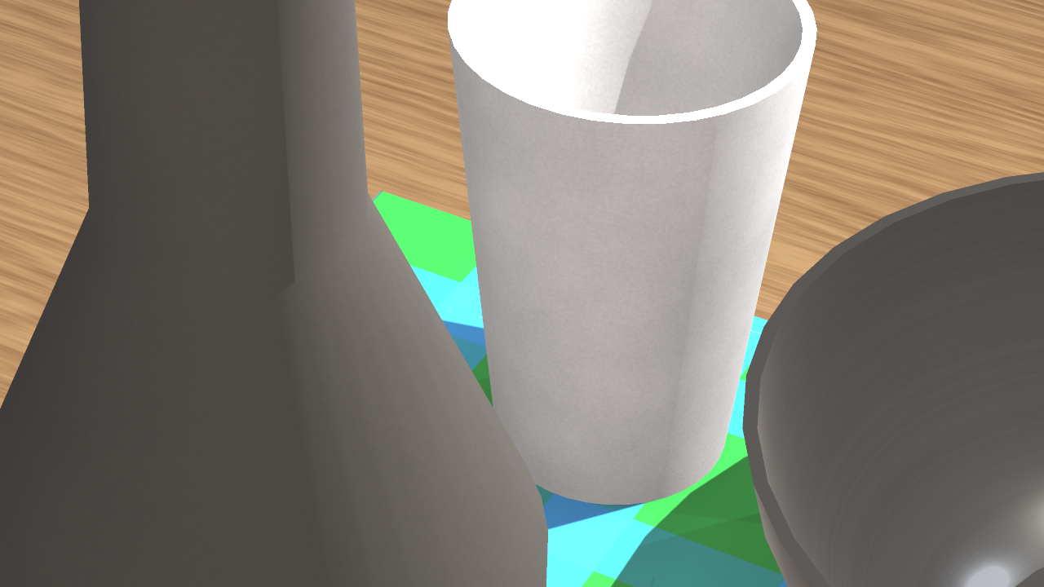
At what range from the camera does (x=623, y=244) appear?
0.564 metres

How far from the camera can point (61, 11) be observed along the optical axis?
6.792 feet

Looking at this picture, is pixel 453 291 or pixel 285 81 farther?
pixel 453 291

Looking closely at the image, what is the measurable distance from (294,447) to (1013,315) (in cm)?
34.5

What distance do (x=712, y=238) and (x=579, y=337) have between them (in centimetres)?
3.9

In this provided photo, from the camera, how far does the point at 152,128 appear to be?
283 millimetres

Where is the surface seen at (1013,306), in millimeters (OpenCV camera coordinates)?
(114, 3, 616)

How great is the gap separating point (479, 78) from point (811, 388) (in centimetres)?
10.0

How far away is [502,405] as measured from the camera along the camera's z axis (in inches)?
24.45

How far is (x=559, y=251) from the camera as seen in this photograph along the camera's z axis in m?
0.570

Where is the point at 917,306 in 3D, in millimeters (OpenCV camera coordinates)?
(90, 3, 604)

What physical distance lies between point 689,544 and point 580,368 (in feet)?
0.169

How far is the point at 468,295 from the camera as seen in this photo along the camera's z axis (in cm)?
68.3

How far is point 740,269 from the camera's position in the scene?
584mm

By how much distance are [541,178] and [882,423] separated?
101 millimetres

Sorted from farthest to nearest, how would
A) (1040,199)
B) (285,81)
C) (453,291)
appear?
(453,291) > (1040,199) > (285,81)

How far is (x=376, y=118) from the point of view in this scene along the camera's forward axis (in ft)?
6.431

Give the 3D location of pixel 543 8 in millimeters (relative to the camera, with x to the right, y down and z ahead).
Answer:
(5, -65, 605)

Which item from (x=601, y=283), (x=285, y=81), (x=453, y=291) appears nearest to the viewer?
(x=285, y=81)

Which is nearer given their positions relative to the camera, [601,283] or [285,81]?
[285,81]

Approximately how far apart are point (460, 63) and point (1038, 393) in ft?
0.527

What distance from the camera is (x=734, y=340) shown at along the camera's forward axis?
0.602 m
